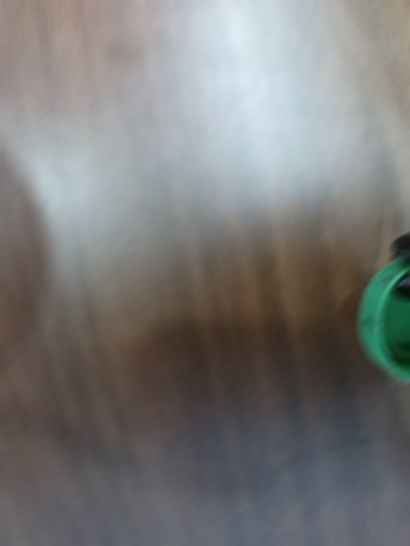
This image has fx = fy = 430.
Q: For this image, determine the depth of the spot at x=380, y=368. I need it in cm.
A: 12.1 cm.
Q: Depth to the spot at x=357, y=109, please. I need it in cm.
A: 12.2 cm.
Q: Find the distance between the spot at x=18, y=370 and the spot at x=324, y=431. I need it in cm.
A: 8.8 cm.
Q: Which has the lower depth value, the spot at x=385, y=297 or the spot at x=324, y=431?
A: The spot at x=385, y=297.
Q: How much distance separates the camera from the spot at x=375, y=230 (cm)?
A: 12.2 cm.
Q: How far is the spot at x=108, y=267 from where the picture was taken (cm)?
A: 10.8 cm.
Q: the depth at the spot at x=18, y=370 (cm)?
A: 10.3 cm.
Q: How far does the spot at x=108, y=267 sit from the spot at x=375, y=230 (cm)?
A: 7.9 cm.
